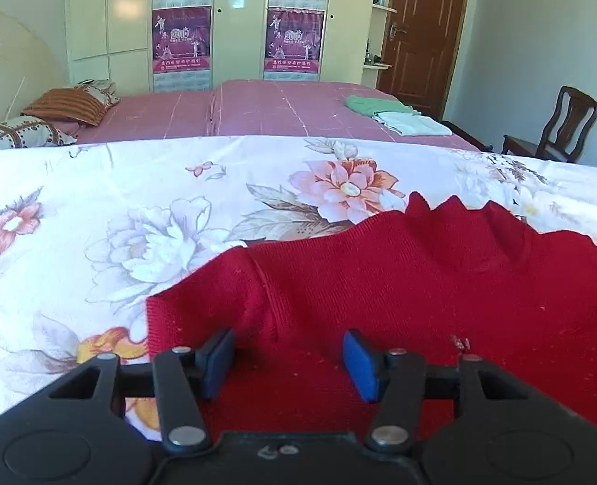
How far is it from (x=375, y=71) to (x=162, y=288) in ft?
9.54

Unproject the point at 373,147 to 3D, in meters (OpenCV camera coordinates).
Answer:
(0.081, -0.103, 0.355)

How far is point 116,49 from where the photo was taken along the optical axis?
1.75 m

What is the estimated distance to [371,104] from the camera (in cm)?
142.6

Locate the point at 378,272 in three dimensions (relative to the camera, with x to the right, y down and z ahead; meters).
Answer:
(0.047, 0.017, 0.197)

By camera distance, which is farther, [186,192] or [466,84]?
[466,84]

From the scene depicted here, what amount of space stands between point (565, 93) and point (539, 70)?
0.34m

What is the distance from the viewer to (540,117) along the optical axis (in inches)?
82.43

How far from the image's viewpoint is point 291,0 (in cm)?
186.6

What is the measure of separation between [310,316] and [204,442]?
113 millimetres

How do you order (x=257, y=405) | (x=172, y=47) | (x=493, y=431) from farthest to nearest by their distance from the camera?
(x=172, y=47)
(x=257, y=405)
(x=493, y=431)

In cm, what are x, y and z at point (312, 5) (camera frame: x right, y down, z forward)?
(10.1, -160.2, 191.8)

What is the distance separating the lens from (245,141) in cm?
33.0

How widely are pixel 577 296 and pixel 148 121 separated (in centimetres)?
145.8

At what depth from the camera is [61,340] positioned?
0.467 feet

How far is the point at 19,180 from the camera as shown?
254 mm

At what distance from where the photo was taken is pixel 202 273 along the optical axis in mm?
180

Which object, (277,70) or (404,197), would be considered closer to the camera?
(404,197)

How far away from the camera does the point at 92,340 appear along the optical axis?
5.80 inches

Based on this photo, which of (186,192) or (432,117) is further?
(432,117)

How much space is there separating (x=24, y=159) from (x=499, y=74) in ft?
10.87

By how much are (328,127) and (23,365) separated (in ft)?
3.80

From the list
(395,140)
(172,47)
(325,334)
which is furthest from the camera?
(172,47)
